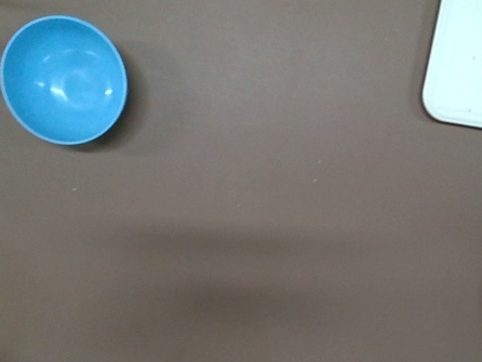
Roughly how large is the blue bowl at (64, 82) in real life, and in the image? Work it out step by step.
True size ≈ 13.6 cm
Edge pixels: (20, 123), (106, 36)
Size in pixels = √((106 − 20)² + (123 − 36)²) = 122 px
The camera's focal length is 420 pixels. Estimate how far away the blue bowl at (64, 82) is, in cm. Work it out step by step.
Distance from the camera = focal length × true size ÷ size in pixels = 420 × 13.6 ÷ 122 = 46.8 cm
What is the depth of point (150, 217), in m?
0.53
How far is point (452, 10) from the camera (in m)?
0.50
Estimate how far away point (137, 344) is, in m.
0.56
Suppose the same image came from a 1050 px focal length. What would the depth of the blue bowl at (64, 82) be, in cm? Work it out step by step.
Distance from the camera = focal length × true size ÷ size in pixels = 1050 × 13.6 ÷ 122 = 117.0 cm
